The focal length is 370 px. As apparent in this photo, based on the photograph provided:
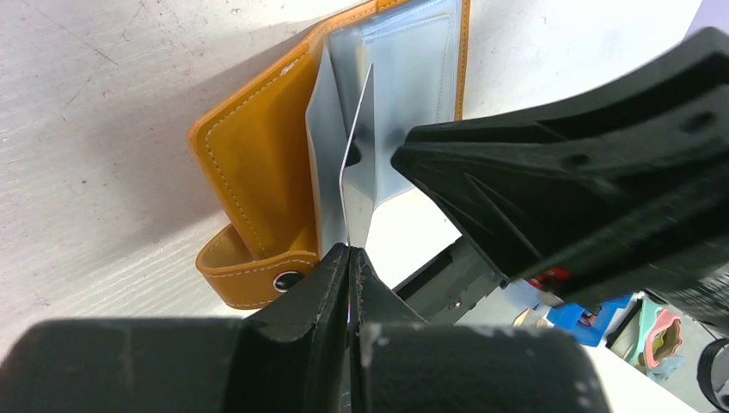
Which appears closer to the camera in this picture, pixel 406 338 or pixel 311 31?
pixel 406 338

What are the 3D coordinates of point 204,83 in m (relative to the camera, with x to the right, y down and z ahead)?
(-0.055, -0.044, 0.127)

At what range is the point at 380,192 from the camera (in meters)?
0.20

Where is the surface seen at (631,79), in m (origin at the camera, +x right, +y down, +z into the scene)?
(0.101, -0.049, 0.138)

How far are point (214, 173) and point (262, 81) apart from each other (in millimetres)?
34

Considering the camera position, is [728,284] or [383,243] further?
[383,243]

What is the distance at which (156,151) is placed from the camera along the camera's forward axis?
128 mm

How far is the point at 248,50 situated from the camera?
131mm

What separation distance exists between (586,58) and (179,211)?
0.35m

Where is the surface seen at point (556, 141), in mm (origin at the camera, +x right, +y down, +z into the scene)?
(79, -28, 151)

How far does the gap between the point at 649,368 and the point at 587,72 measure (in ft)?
8.84

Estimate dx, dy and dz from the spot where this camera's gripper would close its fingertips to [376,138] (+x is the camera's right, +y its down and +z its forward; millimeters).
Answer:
(12, -51, 27)

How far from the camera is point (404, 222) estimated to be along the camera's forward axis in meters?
0.26

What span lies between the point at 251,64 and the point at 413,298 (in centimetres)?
25.8

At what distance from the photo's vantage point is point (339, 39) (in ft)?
0.47

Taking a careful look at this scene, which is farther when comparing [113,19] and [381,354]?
[113,19]

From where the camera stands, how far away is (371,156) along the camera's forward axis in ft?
0.59

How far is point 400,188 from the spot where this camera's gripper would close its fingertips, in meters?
0.08

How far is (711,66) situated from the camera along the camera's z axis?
117mm

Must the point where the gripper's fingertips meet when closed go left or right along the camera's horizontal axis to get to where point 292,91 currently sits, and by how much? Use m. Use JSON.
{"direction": "left", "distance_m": 0.020}

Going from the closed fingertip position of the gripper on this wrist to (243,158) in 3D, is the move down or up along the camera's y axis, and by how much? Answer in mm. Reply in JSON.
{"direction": "up", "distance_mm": 34}

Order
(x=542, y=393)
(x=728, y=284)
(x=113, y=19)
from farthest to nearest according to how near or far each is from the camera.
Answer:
(x=728, y=284), (x=113, y=19), (x=542, y=393)

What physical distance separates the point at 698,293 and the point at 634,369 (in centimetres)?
269.3

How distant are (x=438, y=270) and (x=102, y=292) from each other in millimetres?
270

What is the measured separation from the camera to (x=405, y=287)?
0.32 m

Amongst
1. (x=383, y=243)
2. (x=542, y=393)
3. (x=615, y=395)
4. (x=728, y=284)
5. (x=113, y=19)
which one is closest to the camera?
(x=542, y=393)

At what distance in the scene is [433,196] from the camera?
0.18 metres
